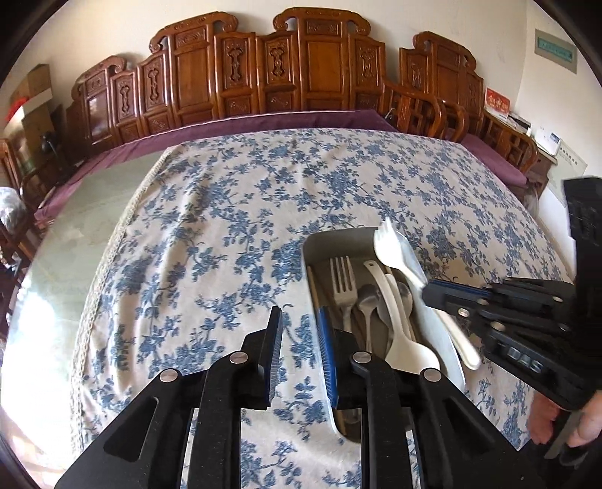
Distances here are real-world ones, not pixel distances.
Prompt: Distance, point [199, 157] to point [295, 284]? A rough figure will do. Answer in a sentence.
Response: The distance of point [199, 157] from point [295, 284] is about 407 mm.

Prompt: camera to point [295, 284] distance pls
A rough figure will do. Answer in a sentence.
Response: In this image, the depth of point [295, 284] is roughly 270 mm.

Prompt: Of point [117, 236] and point [369, 151], which sits deeper in the scene? Answer in a sentence.
Response: Of point [117, 236] and point [369, 151], the one with the larger depth is point [369, 151].

Prompt: Point [238, 269] is how far from the camera? A rough figure will do. Answer in a sentence.
Response: Looking through the camera, point [238, 269] is about 283 mm away.

Prompt: Which is farther from the spot the photo was taken from, point [295, 320] or point [199, 157]? Answer in a sentence.
Response: Between point [295, 320] and point [199, 157], the more distant from the lens is point [199, 157].

Prompt: How far apart, point to point, are point [295, 320] and point [369, 151]? A rough figure will do. Answer in a sentence.
Response: The distance from point [295, 320] to point [369, 151] is 445 mm.

